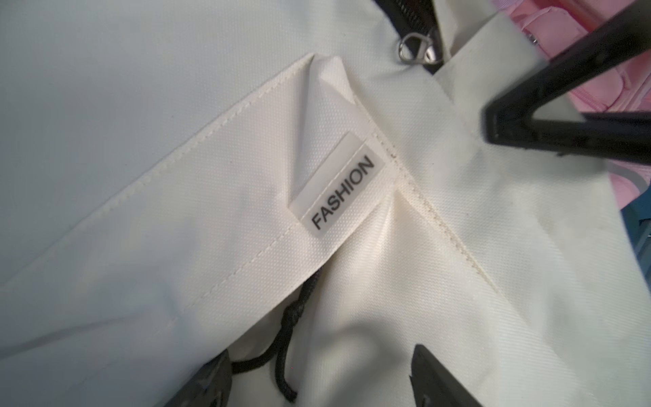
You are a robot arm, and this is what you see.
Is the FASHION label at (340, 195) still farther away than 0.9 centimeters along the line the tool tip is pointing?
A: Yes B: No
A: Yes
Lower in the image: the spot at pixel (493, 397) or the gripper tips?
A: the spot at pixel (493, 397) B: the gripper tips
A: the spot at pixel (493, 397)
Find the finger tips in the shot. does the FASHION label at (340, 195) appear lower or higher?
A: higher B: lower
A: higher
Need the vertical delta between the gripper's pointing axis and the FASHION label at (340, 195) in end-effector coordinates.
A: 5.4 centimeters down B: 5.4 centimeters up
B: 5.4 centimeters up
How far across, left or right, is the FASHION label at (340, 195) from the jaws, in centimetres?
0.7 centimeters to the right
